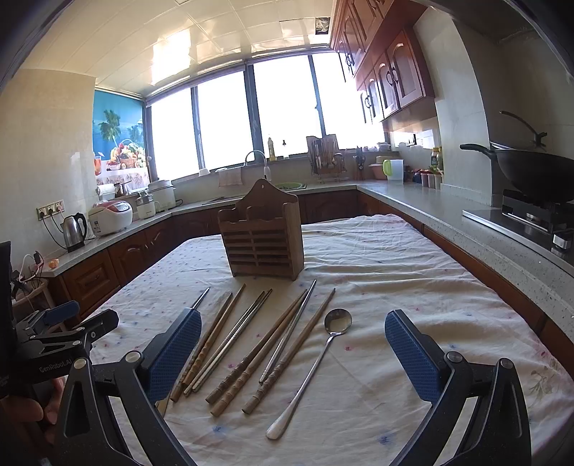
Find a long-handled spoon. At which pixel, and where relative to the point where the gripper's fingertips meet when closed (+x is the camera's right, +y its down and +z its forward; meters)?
(316, 362), offset (0.025, 0.088, 0.083)

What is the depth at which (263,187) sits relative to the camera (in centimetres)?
43.3

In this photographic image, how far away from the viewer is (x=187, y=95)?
189.0 cm

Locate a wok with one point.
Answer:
(538, 172)

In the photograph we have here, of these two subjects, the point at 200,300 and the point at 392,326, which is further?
the point at 200,300

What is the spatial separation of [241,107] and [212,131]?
1.333 feet

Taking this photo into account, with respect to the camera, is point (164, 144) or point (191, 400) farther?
point (164, 144)

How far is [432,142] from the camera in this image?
112.7 centimetres

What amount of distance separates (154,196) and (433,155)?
7.421 feet

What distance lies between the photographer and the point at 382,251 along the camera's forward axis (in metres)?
0.46

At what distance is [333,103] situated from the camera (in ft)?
6.12

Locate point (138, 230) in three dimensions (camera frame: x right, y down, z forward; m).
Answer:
(-1.009, -0.105, 1.201)

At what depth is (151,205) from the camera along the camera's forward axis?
5.155 feet

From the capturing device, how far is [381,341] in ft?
0.73

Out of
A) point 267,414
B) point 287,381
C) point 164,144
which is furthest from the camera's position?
point 164,144

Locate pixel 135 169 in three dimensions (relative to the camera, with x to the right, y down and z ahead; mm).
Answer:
(-1711, -845, 1878)

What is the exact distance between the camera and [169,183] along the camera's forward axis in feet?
6.12

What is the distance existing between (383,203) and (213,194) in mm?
1687

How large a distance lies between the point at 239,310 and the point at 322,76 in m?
2.38
